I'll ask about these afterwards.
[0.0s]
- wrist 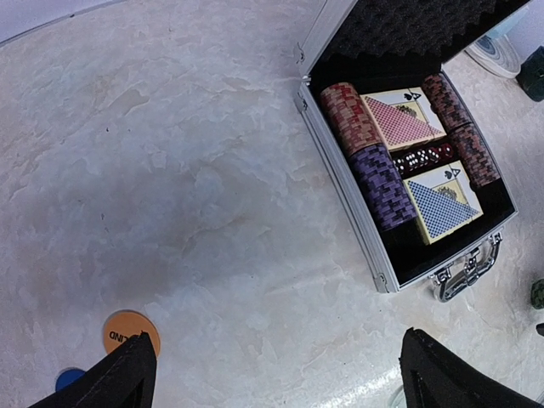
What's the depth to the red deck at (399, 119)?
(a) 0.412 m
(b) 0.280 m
b
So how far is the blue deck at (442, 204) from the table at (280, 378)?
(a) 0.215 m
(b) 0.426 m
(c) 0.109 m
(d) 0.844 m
a
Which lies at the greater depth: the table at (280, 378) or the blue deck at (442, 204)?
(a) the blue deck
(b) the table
a
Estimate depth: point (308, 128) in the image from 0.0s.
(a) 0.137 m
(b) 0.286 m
b
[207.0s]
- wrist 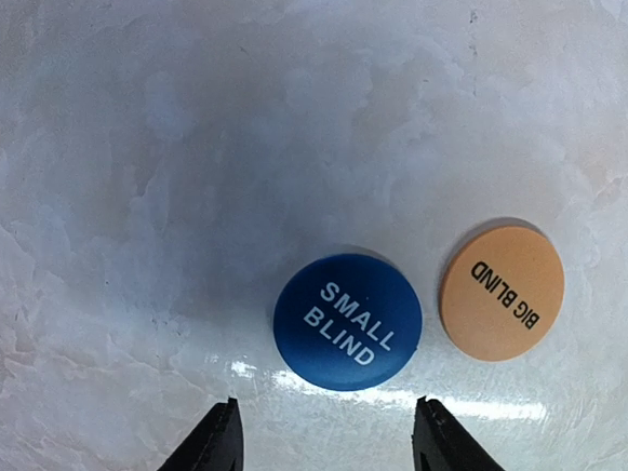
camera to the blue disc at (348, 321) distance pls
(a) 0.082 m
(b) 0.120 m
b
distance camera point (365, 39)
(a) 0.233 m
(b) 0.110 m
b
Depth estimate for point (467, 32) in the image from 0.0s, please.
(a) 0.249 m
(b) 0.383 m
a
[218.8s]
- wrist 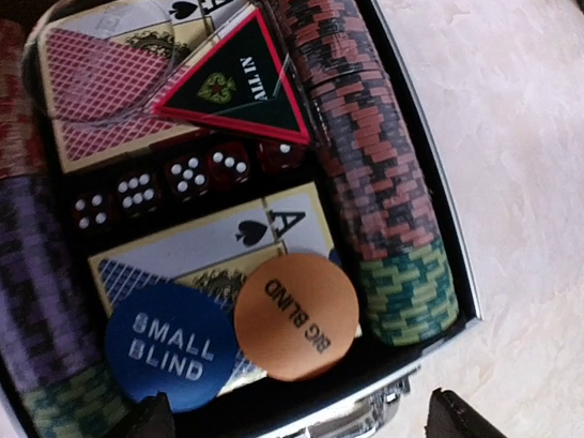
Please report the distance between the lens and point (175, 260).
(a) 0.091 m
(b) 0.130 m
b
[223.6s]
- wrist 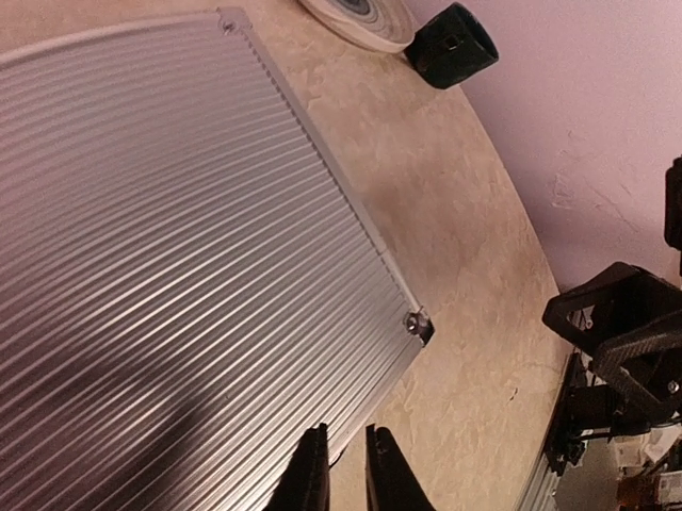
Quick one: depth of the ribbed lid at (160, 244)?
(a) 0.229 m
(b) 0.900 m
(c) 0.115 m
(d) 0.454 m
c
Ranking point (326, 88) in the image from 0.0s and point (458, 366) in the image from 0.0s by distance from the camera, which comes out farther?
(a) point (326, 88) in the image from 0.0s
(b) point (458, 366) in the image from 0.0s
a
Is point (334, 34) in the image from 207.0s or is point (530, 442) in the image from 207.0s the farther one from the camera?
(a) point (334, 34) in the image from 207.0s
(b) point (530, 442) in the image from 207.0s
b
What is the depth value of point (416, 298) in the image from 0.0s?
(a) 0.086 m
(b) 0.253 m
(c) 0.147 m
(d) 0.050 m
b
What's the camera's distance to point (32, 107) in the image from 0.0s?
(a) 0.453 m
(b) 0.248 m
b
